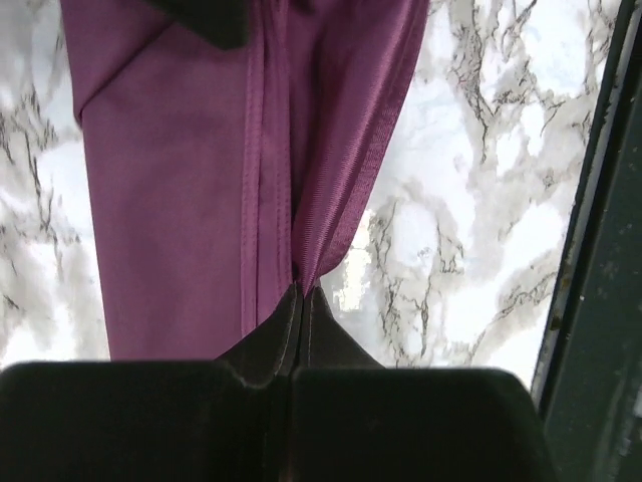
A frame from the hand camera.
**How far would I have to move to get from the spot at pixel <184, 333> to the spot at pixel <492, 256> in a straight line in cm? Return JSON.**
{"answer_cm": 17.0}

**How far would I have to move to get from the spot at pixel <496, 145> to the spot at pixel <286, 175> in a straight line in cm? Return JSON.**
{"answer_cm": 11.4}

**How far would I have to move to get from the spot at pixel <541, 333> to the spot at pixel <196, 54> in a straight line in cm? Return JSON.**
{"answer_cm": 24.2}

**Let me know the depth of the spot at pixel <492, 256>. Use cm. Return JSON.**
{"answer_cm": 22.1}

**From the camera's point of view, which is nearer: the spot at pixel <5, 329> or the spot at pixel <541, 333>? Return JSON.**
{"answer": "spot at pixel <5, 329>"}

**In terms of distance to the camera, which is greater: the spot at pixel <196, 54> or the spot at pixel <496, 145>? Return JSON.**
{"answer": "spot at pixel <496, 145>"}

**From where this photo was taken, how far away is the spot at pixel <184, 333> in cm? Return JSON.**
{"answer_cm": 19.3}

